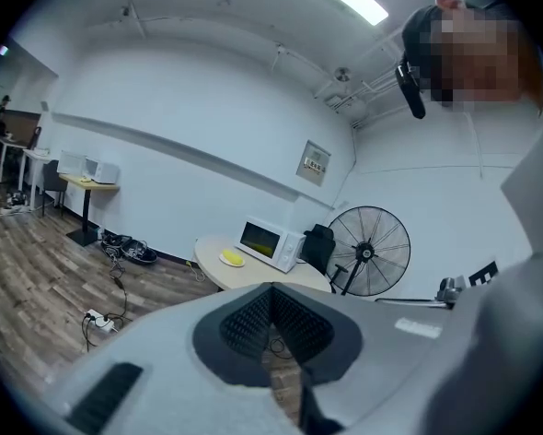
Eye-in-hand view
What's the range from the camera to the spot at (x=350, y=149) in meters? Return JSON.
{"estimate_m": 2.0}

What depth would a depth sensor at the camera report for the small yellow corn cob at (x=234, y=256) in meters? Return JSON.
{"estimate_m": 0.7}

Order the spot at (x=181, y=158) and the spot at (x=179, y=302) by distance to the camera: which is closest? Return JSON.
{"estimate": "spot at (x=179, y=302)"}

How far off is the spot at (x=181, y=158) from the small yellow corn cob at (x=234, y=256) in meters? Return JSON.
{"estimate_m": 1.5}

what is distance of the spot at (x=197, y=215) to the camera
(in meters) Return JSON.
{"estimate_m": 1.6}

